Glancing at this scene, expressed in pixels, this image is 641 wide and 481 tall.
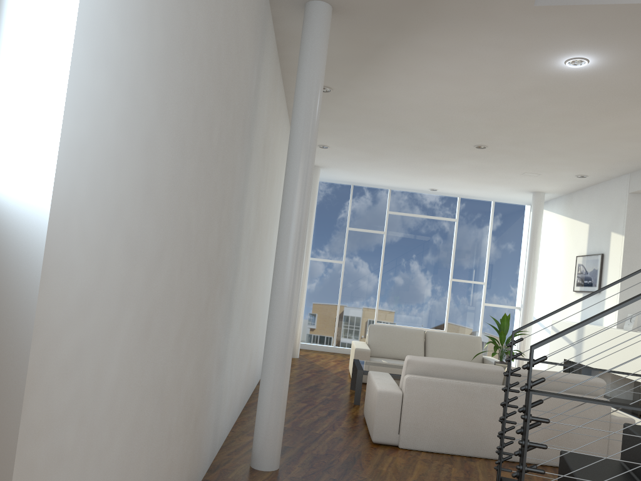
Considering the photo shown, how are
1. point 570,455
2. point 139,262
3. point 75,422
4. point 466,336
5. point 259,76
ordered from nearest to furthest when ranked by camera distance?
point 75,422
point 139,262
point 570,455
point 259,76
point 466,336

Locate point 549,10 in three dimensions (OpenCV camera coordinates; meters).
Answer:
(1.12, -1.19, 2.71)

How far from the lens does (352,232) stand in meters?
7.98

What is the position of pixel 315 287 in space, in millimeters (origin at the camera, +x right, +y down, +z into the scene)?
(-67, 468, 7935)

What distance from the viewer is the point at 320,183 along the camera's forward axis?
26.3 feet

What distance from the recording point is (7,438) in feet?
2.72

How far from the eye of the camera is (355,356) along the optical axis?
5.59 m

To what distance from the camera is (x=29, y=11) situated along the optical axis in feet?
2.83

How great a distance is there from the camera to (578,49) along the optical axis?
10.1ft

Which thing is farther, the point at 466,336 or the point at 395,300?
the point at 395,300

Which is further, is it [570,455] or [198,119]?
[570,455]

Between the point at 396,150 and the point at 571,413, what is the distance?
3.20 m

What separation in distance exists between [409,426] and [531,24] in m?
2.37

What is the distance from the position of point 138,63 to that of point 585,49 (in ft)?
9.05

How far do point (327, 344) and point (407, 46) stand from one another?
527cm

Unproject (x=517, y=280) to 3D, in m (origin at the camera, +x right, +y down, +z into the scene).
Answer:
(2.83, 0.36, 7.98)

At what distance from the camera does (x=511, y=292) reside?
26.2 feet

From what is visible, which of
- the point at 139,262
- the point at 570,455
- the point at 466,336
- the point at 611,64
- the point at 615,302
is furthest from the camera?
the point at 466,336

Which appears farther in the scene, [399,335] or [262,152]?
[399,335]

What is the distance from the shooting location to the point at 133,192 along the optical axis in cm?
120

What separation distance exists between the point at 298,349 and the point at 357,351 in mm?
1450

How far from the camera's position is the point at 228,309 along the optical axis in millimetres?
2757

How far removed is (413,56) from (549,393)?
241 cm
